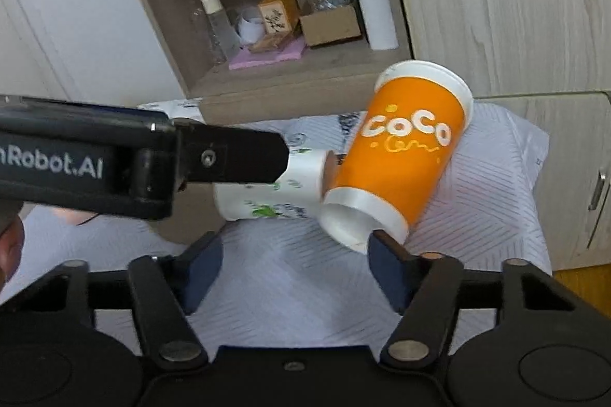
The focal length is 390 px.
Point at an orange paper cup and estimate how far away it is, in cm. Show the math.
Position in the image: (420, 108)
Edges: (355, 136), (438, 178)
Size in pixels = sqrt((438 - 355)**2 + (178 - 136)**2) = 93 px
True size ~ 6.5 cm
Depth = focal length * true size / size in pixels = 390 * 6.5 / 93 = 27.3 cm
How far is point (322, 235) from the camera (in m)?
0.287
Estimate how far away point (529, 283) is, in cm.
7.7
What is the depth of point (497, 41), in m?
0.507
